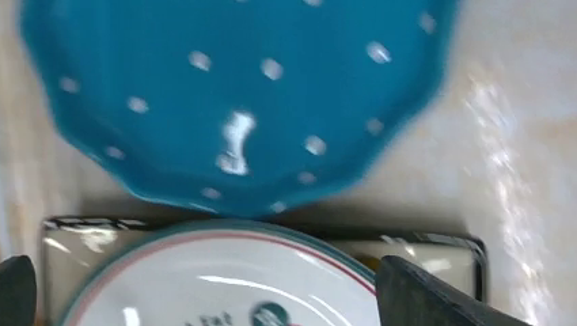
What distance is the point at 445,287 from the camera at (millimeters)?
It's 124 millimeters away.
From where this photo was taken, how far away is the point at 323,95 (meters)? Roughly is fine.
Depth: 0.27 meters.
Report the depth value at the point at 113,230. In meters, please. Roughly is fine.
Its depth is about 0.28 meters.
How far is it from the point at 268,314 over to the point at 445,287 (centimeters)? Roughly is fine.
approx 17 centimeters
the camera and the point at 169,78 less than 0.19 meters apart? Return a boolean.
false
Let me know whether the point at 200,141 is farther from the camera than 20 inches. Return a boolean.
false
